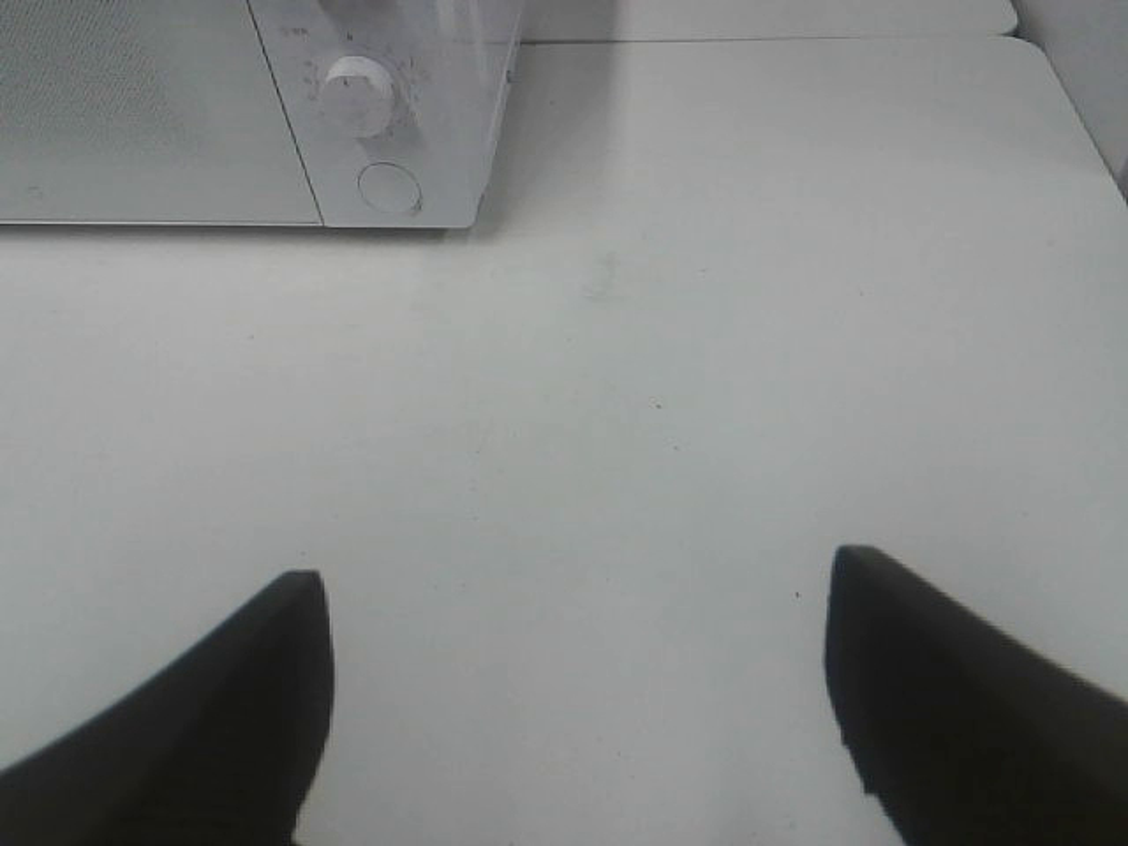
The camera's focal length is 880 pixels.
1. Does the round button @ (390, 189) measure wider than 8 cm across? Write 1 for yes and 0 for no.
0
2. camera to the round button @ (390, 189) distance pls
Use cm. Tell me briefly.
Roughly 51.1 cm.
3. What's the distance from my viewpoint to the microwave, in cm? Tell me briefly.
About 48.0 cm.
